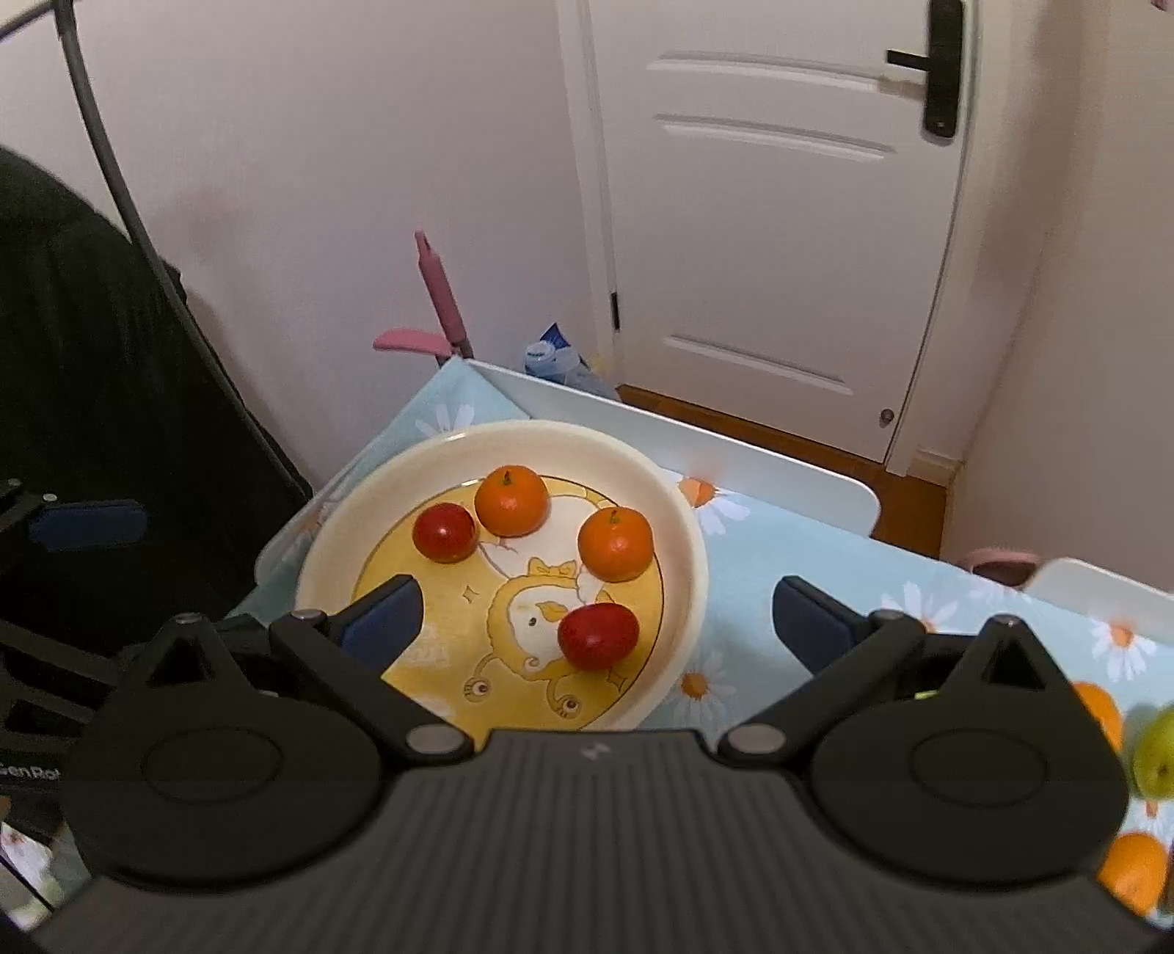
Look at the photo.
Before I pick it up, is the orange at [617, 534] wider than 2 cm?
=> Yep
